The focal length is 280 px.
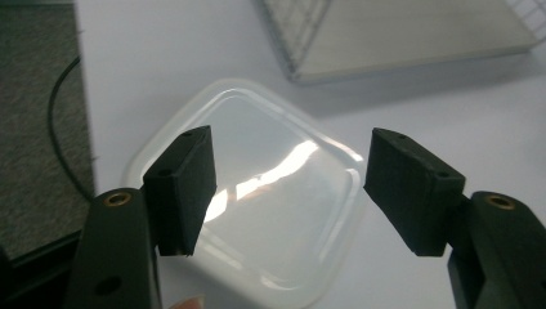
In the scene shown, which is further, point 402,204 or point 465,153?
point 465,153

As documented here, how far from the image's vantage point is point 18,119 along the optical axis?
2.716ft

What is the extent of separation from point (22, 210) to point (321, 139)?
2.878 feet

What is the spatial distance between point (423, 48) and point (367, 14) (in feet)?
0.25

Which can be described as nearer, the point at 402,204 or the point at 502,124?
the point at 402,204

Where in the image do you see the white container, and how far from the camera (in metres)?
(258, 193), 0.216 metres

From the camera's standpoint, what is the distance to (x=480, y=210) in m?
0.07

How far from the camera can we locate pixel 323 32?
295mm

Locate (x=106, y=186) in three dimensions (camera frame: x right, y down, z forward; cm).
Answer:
(-11.5, 2.2, 19.3)

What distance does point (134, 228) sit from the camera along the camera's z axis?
0.204 feet

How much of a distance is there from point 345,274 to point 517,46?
41.1 cm

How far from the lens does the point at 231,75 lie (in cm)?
25.8

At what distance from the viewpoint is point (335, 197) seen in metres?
0.23

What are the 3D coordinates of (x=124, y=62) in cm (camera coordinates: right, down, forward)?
(-12.5, -7.8, 23.6)

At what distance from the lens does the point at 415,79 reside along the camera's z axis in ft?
1.05

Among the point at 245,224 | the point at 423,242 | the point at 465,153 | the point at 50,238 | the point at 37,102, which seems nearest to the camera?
the point at 423,242

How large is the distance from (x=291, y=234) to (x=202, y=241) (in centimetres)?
6.5

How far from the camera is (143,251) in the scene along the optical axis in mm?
56
